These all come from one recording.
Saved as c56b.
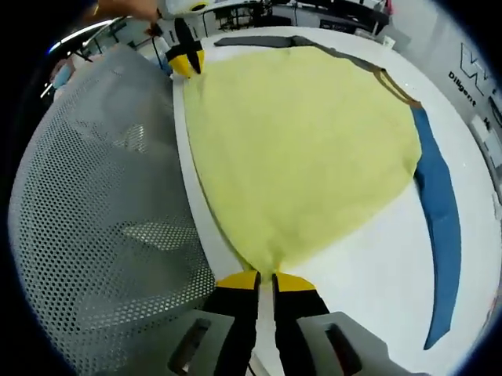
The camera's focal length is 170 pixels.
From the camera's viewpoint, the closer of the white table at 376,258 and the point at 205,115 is the white table at 376,258.
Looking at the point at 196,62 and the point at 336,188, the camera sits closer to the point at 336,188.
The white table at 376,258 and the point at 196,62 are 38.9 centimetres apart.
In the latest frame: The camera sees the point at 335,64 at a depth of 22.7 centimetres.
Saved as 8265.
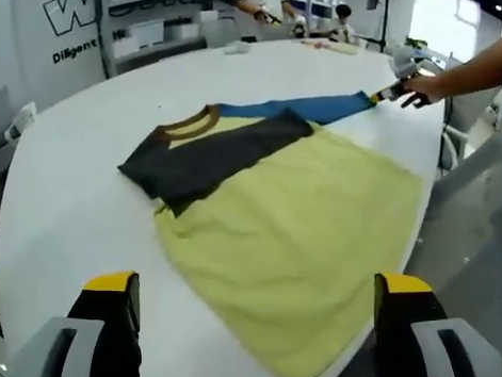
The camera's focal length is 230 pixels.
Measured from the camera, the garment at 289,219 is 26.5 centimetres away.
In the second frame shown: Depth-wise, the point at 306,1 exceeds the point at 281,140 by 221.2 centimetres.
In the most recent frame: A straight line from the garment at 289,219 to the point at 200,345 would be 17.2 centimetres long.
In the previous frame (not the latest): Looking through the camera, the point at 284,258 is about 12.7 centimetres away.
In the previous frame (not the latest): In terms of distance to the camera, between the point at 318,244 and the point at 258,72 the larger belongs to the point at 258,72.
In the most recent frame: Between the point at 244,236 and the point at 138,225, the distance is 13.5 centimetres.
